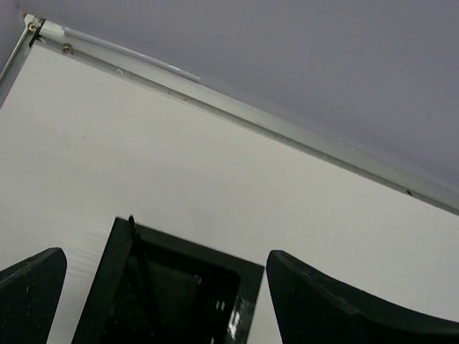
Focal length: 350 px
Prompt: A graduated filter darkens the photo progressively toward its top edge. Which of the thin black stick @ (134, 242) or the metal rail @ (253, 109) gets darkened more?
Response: The metal rail

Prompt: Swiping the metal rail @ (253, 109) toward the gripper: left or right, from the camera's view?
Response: Left

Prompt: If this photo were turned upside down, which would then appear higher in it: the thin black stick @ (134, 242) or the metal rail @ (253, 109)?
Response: The thin black stick

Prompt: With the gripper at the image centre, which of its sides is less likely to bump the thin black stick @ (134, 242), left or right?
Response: Right

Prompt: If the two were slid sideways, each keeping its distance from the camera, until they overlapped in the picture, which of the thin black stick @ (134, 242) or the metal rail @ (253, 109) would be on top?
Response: The thin black stick

